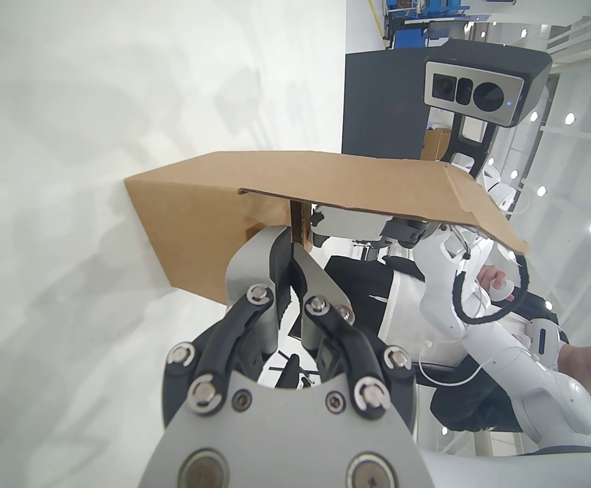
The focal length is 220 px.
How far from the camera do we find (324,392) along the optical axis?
0.060 meters

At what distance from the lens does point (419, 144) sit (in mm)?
909

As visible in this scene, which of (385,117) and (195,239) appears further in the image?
(385,117)

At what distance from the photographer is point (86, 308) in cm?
11.2

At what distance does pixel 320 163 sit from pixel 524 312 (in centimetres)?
91.8

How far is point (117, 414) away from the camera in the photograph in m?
0.134

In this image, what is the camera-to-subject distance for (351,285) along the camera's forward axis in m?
0.793

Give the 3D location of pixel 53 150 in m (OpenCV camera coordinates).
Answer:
(-0.104, -0.043, 0.089)

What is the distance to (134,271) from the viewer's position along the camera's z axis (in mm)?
134

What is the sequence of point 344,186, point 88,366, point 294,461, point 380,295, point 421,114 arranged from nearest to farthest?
1. point 294,461
2. point 344,186
3. point 88,366
4. point 380,295
5. point 421,114

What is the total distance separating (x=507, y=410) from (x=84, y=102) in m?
1.002

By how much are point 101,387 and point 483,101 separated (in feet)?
0.941

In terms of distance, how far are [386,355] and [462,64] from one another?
0.167 m

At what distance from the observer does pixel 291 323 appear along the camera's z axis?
0.423 meters

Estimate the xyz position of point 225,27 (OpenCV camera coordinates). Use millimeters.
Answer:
(-49, -170, 160)

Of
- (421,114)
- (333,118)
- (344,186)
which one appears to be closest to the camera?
(344,186)

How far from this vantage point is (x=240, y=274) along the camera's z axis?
0.098m

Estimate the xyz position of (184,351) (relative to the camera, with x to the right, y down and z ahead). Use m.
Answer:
(-0.035, 0.035, 0.073)

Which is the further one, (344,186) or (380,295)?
(380,295)

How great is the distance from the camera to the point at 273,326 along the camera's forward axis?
3.59 inches

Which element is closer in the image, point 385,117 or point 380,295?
point 380,295

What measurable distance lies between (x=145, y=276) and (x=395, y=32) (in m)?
7.102

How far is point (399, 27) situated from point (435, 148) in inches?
239.67
